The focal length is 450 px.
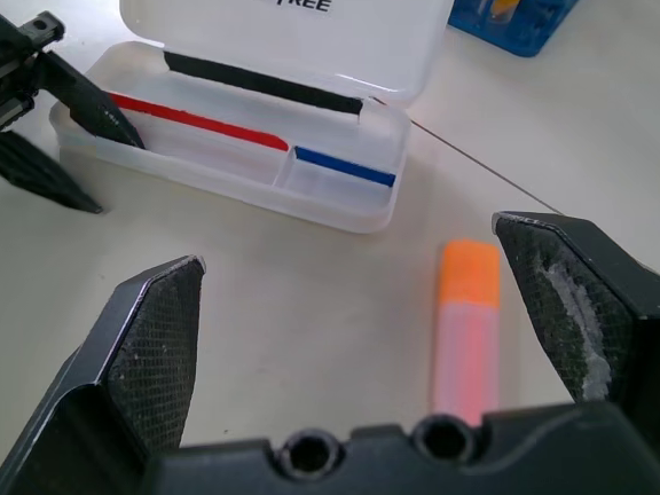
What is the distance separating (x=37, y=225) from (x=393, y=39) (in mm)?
209

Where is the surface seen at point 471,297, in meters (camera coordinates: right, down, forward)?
(0.071, 0.025, 0.232)

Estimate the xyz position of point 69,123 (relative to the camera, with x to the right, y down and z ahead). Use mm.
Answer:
(-142, -68, 238)

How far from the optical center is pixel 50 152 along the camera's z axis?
0.772 feet

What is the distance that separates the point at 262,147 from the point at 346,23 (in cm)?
8.4

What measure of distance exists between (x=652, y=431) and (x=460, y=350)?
15.6cm

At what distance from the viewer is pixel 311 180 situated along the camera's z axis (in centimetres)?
26.1

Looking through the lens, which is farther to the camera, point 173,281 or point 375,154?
point 375,154

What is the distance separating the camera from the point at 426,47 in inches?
9.82

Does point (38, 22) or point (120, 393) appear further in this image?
point (38, 22)

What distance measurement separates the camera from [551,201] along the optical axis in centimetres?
29.6

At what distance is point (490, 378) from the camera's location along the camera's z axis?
0.217 m

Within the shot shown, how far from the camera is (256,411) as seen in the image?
19.2cm

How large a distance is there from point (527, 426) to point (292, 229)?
0.200 m

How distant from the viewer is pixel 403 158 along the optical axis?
280 mm

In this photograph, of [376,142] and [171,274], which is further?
[376,142]

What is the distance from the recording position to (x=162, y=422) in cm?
7.3

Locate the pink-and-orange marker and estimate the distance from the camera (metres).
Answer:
(465, 329), 0.221 metres
